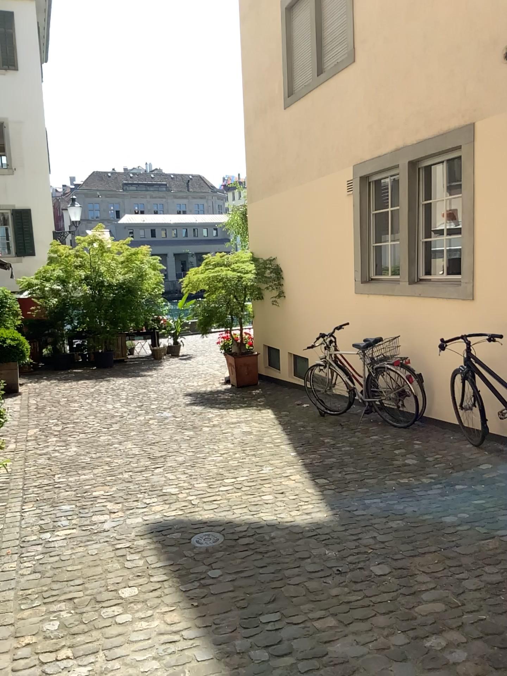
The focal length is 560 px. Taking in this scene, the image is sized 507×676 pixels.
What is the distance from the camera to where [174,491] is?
4.00 m

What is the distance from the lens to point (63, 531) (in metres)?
3.42

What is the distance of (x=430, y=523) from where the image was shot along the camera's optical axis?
333 cm

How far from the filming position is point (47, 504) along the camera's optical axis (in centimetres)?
387

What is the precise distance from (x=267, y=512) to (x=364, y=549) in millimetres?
760

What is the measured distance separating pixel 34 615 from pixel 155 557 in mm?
674

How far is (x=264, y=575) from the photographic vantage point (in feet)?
9.00

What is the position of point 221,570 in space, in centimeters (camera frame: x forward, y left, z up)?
(281, 16, -117)

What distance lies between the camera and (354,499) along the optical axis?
12.4 feet

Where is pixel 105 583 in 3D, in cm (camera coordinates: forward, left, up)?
(274, 72, -120)

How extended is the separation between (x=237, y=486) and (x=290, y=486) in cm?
38

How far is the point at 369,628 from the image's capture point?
2.28 metres

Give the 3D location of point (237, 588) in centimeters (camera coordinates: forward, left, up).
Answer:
(263, 8, -118)

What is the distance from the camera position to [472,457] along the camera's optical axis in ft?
15.2

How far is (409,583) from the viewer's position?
8.61ft
